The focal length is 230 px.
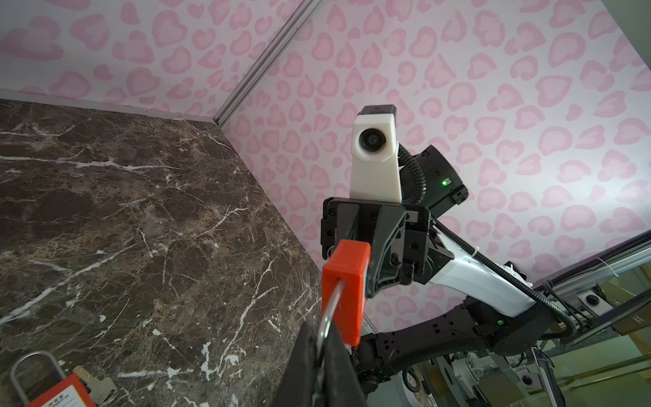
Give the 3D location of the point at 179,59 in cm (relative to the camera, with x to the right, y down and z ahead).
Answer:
(-32.5, -31.9, 53.9)

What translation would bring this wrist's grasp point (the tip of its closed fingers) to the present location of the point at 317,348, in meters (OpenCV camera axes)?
(0.001, -0.004, -0.015)

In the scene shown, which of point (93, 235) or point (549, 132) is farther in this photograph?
point (549, 132)

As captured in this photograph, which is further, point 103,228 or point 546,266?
point 546,266

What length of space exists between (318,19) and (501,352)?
0.855 meters

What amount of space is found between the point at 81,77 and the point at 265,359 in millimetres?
614

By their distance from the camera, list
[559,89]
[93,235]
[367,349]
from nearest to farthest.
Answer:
[93,235] < [367,349] < [559,89]

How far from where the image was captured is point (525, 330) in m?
0.351

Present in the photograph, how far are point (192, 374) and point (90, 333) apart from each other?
0.467 ft

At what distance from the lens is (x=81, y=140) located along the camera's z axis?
1.315ft

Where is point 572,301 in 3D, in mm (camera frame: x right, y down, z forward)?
(695, 248, 617)

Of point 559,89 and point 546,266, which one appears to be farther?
point 546,266

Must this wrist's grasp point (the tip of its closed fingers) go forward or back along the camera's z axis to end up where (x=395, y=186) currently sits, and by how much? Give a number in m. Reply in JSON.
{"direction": "forward", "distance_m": 0.110}

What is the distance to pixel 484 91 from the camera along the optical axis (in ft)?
2.000

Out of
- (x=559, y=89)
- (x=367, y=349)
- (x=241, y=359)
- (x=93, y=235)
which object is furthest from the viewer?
(x=559, y=89)

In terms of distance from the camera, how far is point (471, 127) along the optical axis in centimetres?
63.6

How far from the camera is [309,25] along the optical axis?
0.689 meters

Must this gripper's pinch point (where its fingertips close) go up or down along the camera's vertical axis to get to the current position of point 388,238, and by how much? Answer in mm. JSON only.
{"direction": "up", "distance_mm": 26}

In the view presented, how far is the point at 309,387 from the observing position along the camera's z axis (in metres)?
0.063

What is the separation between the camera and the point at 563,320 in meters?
0.331

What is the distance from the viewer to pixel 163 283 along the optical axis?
0.377 metres

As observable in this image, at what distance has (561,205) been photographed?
61.5 centimetres

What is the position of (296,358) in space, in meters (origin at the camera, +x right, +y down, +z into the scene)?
(-0.006, 0.046, 0.072)

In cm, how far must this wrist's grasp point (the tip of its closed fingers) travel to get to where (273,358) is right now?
44.4

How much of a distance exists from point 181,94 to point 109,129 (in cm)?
23.2

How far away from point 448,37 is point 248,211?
69.8 centimetres

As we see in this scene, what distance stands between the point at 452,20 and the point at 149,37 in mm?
717
